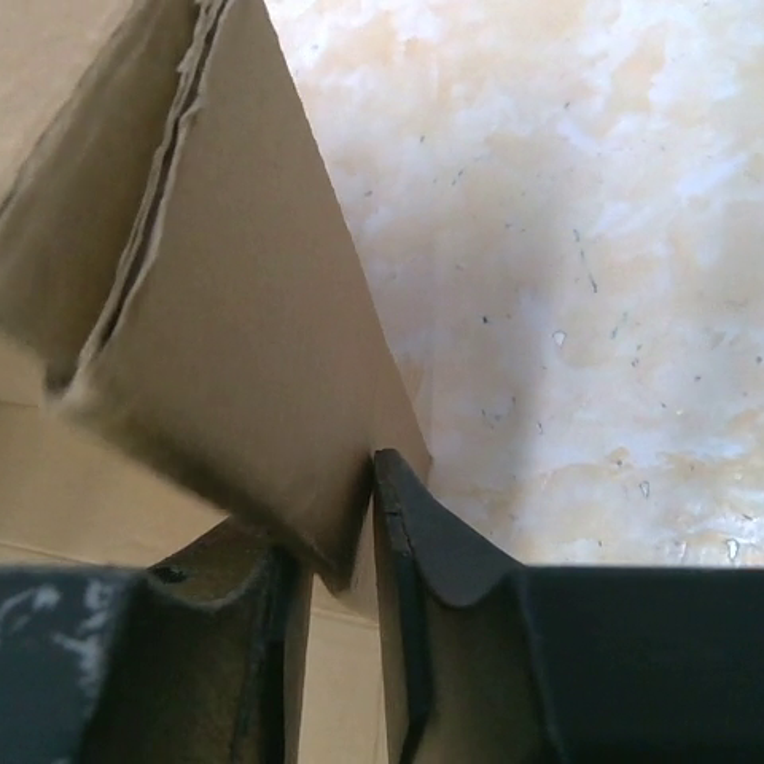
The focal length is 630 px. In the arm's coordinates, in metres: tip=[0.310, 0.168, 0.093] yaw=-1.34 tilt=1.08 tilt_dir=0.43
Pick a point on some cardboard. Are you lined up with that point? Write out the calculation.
Cardboard: pixel (96, 218)
Spot straight below the gripper: (422, 479)
Error right in the image ≈ 0.006 m, ignoring height (the point only appears left of the landing spot because of the viewpoint)
Error up in the image ≈ 0.024 m
Image right, in the arm's axes = (cos(yaw), sin(yaw)) = (cos(-1.34), sin(-1.34)) = (0.229, -0.973)
Image up, in the arm's axes = (-sin(yaw), cos(yaw)) = (0.973, 0.229)
Move = error right * image right + error up * image up = 0.006 * (0.229, -0.973) + 0.024 * (0.973, 0.229) = (0.025, 0.000) m
Target = tip + move = (0.310, 0.168) + (0.025, 0.000) = (0.335, 0.168) m
Length of the move = sqrt(0.025^2 + 0.000^2) = 0.025 m
Lined up (within 0.02 m)? 0.025 >= 0.02, so no
